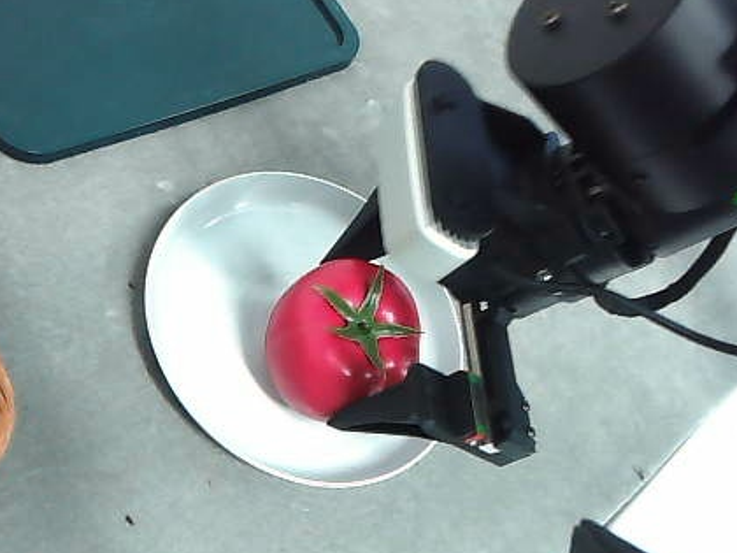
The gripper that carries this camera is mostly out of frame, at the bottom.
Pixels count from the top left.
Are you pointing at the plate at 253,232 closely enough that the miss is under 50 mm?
Yes.
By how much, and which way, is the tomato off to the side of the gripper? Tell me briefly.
It's 28 mm to the right.
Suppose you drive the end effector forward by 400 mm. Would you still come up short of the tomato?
No.
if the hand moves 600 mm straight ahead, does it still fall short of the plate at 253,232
No.
